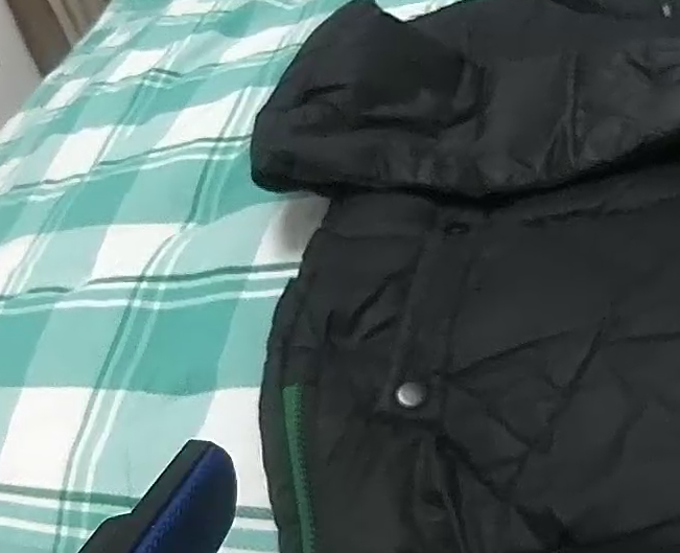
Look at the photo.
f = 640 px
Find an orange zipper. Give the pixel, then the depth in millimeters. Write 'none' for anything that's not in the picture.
none

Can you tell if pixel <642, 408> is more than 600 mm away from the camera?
nope

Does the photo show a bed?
yep

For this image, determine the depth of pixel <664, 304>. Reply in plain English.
Approximately 279 mm.

